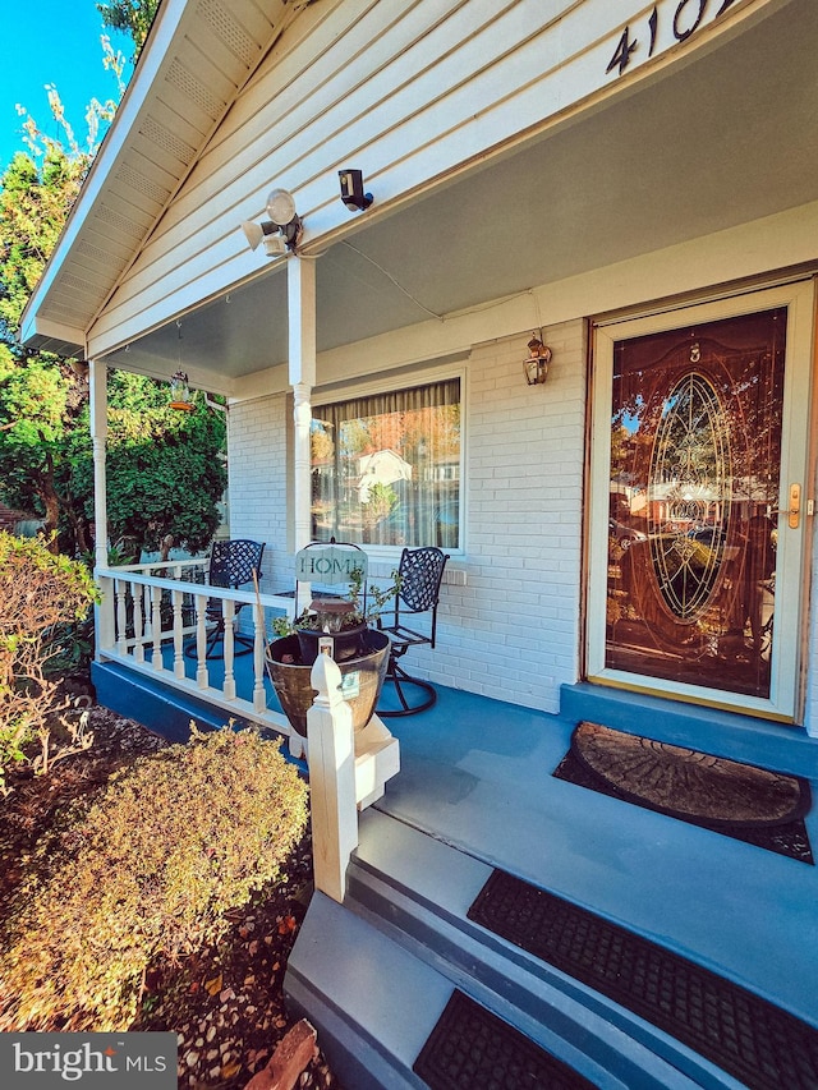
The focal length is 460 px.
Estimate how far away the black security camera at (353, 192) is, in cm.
186.9
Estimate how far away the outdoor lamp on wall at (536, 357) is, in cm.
281.8
